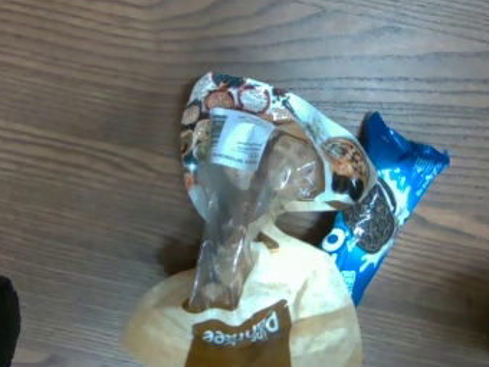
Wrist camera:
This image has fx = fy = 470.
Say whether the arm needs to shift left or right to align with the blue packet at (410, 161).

right

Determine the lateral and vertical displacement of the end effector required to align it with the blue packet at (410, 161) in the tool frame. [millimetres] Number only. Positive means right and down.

98, 72

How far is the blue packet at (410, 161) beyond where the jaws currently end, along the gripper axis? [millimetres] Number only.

192

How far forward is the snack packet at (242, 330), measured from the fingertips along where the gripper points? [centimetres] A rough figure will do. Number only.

14

